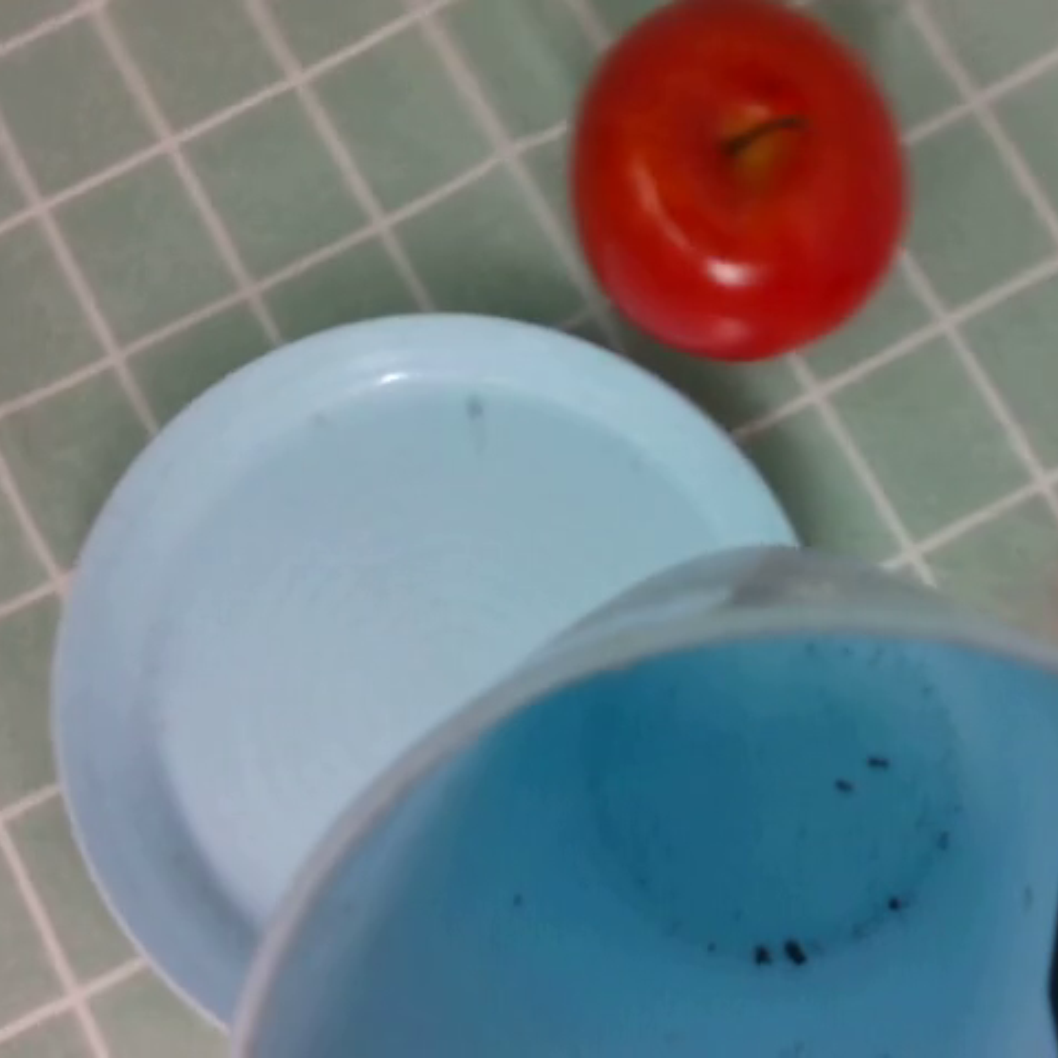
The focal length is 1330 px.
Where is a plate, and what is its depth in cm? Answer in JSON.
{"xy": [322, 596], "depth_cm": 34.7}
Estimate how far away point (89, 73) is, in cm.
38.2
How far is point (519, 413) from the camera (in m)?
0.353
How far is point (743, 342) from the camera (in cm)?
33.2
